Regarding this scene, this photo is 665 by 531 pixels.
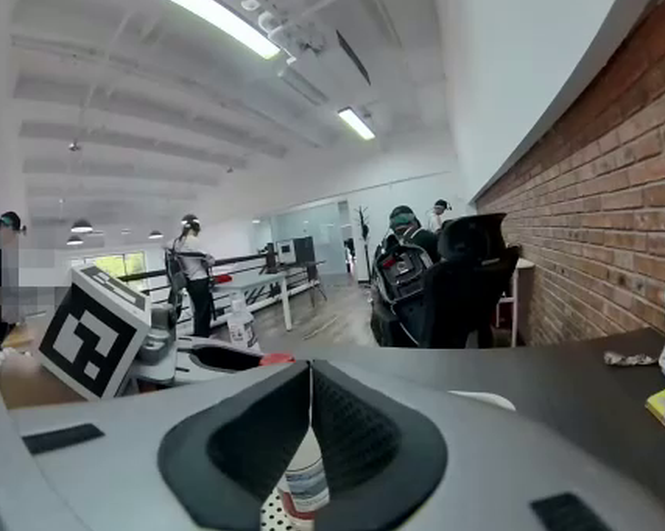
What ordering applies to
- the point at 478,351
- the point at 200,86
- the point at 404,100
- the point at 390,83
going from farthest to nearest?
the point at 404,100 > the point at 390,83 > the point at 200,86 > the point at 478,351

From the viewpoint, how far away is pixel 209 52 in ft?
6.16

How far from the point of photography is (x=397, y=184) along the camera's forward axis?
4.58 meters

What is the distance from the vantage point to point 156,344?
133 millimetres

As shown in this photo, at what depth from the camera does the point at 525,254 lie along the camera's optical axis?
1505 millimetres

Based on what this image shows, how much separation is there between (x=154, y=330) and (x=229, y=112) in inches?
179.44

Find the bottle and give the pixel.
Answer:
(306, 485)

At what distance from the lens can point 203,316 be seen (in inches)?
95.99

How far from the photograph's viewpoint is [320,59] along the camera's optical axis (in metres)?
1.76

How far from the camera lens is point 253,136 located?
4481 millimetres

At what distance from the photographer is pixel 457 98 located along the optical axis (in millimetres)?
2251

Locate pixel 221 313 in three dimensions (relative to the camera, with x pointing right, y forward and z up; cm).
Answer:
(-187.6, 374.8, -85.2)

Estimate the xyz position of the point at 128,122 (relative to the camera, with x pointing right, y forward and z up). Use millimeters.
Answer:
(-3425, 2705, 2388)

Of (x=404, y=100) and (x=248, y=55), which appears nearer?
(x=248, y=55)

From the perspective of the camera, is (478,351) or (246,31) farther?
(246,31)

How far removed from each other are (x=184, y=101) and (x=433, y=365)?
438.1cm

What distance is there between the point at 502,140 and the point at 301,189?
4.66 metres

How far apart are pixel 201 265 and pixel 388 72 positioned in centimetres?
345.8
